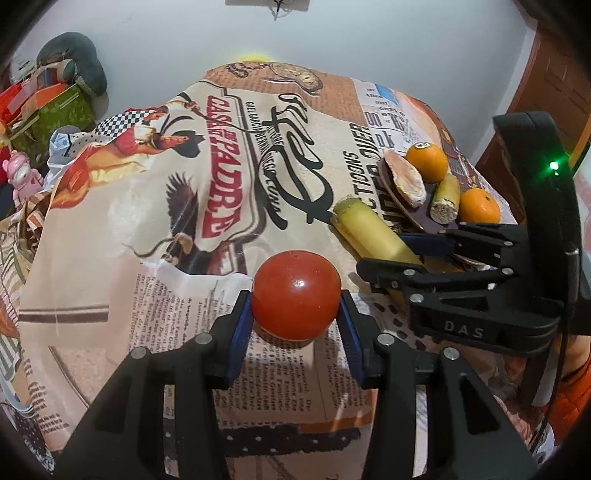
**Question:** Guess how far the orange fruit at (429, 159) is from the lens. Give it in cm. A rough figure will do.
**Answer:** From the lens, the orange fruit at (429, 159) is about 24 centimeters away.

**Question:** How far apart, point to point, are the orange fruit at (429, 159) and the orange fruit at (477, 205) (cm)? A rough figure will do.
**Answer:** A straight line from the orange fruit at (429, 159) to the orange fruit at (477, 205) would be 9 centimeters long.

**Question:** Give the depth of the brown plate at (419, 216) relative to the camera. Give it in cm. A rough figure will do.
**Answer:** In this image, the depth of the brown plate at (419, 216) is roughly 23 centimeters.

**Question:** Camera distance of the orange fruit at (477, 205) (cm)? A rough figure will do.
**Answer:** From the viewpoint of this photo, the orange fruit at (477, 205) is 22 centimeters away.

